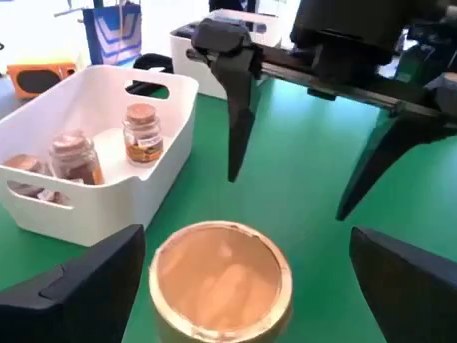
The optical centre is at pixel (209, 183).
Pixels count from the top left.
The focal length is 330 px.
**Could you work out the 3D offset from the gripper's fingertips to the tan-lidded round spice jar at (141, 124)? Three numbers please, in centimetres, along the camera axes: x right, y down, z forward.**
[-8.0, -8.0, 22.2]

